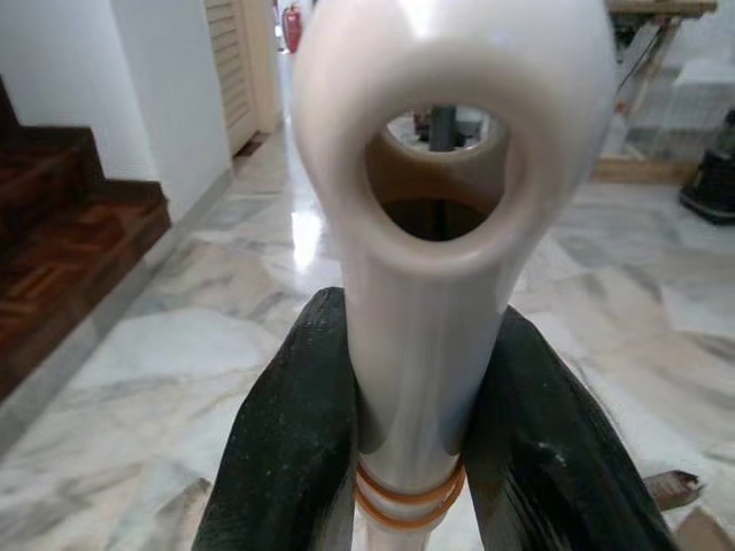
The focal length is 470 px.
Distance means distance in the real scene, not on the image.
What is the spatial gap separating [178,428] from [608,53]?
1.045m

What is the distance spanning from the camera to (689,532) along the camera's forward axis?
74.7 centimetres

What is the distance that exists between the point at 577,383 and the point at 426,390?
28 millimetres

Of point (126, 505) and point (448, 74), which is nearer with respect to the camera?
point (448, 74)

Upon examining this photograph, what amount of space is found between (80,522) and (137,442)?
154mm

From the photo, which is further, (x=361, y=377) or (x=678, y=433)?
(x=678, y=433)

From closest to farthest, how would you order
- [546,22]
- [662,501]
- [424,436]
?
[546,22] < [424,436] < [662,501]

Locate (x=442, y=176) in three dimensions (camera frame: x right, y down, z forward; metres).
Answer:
(0.010, -0.014, 0.065)

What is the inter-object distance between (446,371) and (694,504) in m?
1.042

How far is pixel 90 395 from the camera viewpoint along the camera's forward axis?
1014mm

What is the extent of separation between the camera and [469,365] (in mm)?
64

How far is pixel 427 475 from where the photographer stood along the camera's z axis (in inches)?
3.28

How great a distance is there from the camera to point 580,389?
75 mm

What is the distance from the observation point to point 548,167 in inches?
2.41

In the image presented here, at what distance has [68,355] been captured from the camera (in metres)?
1.039

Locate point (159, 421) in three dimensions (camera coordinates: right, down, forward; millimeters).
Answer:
(-442, 302, 962)

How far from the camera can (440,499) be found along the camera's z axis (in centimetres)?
9.3

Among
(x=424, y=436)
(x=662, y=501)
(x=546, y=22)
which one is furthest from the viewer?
(x=662, y=501)

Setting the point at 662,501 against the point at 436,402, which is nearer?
the point at 436,402

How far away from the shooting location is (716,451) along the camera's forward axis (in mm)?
925

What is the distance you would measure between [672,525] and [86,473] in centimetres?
105.4

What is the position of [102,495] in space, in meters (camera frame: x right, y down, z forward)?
(-0.493, 0.401, 0.849)
